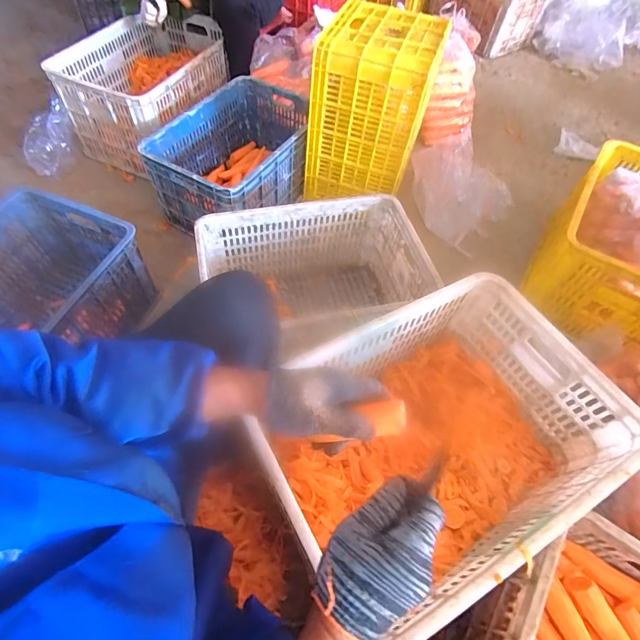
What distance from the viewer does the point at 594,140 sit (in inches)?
70.61

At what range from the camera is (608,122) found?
183.3 cm

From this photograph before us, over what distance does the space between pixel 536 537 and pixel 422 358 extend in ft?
1.626

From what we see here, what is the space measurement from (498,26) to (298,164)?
1639mm

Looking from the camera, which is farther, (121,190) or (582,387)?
(121,190)

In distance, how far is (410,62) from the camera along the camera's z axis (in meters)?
0.989

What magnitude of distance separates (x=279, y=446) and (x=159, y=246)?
33.16 inches

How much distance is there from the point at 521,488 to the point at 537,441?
0.410 feet

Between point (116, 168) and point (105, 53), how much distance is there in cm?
44.9

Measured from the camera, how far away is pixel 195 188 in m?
1.083

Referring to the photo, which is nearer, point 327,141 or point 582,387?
point 582,387

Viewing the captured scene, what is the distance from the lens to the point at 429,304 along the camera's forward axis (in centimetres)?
82.3

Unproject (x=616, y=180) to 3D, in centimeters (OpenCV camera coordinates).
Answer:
(80.6, -38.0, 110.7)

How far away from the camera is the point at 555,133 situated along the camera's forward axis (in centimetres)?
175.1

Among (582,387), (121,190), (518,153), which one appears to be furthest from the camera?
(518,153)

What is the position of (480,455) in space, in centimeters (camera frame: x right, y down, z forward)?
(35.0, 29.8, 88.3)

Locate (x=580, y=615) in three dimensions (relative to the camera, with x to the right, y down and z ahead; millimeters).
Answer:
(400, 458, 632)

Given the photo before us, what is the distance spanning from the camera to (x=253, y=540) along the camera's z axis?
798mm

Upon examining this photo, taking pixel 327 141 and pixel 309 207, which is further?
pixel 327 141

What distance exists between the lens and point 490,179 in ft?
5.127

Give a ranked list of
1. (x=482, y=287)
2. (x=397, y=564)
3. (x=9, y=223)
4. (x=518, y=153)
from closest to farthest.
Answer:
1. (x=397, y=564)
2. (x=482, y=287)
3. (x=9, y=223)
4. (x=518, y=153)

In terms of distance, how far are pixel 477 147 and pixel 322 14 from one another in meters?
0.841

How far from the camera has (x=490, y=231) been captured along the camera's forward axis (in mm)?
1413
